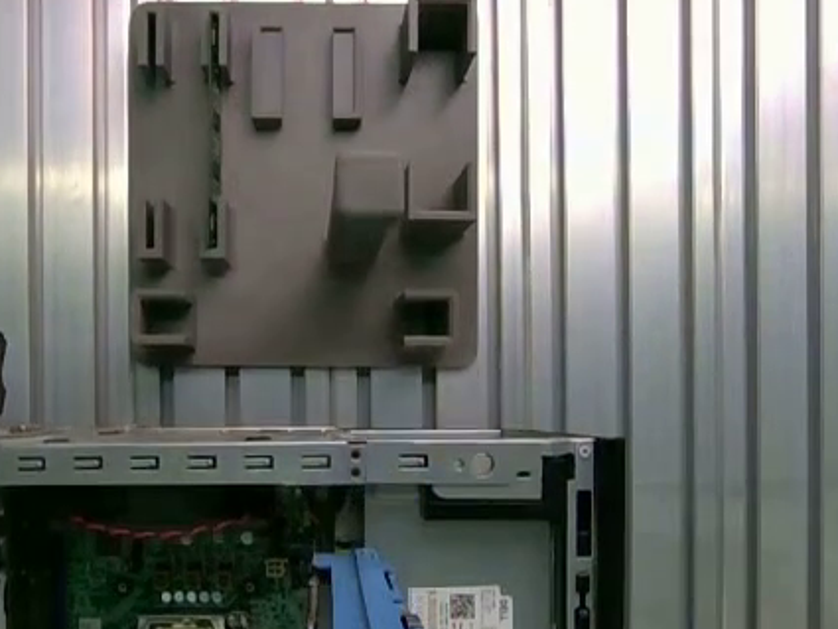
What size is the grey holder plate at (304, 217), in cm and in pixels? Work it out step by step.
Actual size ≈ 21.4 cm
Edge pixels: (302, 3), (305, 364)
Apparent size = sqrt((305 - 302)^2 + (364 - 3)^2) = 361 px
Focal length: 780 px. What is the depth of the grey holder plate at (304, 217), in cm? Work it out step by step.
Depth = focal length * actual size / apparent size = 780 * 21.4 / 361 = 46.2 cm
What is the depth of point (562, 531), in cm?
31.1
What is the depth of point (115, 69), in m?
0.469
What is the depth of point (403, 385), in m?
0.473
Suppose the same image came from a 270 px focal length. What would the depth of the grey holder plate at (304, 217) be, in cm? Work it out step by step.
Depth = focal length * actual size / apparent size = 270 * 21.4 / 361 = 16.0 cm
